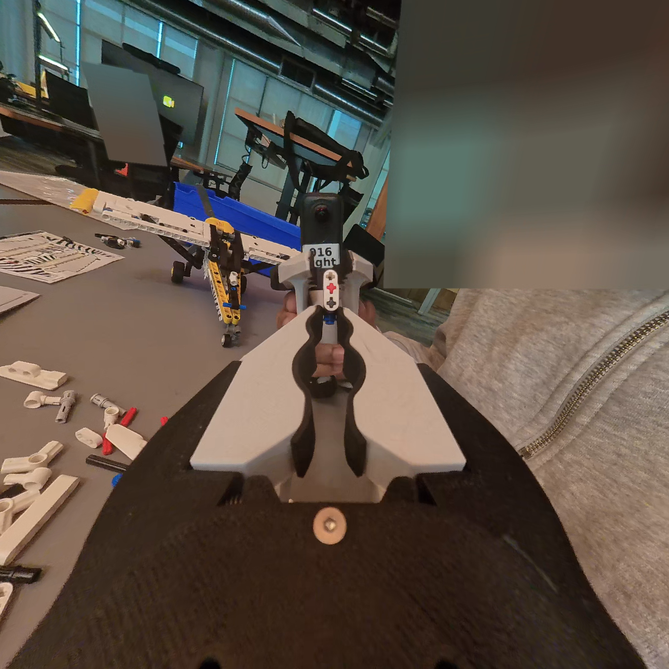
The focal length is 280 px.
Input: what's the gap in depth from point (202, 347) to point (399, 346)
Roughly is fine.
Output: approximately 8 centimeters
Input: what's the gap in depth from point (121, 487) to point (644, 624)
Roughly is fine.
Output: approximately 5 centimeters
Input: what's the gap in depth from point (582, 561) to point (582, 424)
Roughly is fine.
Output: approximately 2 centimeters
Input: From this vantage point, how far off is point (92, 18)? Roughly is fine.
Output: approximately 491 centimeters
